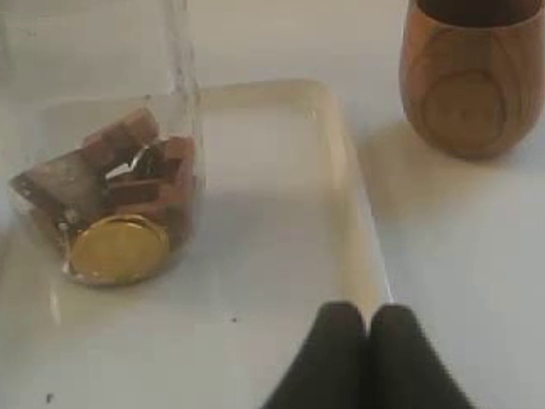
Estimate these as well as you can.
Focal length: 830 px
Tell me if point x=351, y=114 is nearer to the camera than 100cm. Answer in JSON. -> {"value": true}
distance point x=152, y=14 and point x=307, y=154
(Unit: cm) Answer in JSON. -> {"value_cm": 16.6}
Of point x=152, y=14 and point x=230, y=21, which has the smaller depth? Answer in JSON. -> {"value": "point x=152, y=14"}
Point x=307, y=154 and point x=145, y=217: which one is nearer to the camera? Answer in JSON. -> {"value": "point x=145, y=217"}
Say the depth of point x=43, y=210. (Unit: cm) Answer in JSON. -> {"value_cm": 34.7}
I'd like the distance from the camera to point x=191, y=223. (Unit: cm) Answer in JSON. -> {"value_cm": 38.8}
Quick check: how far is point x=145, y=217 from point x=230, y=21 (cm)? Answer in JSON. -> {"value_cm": 28.0}
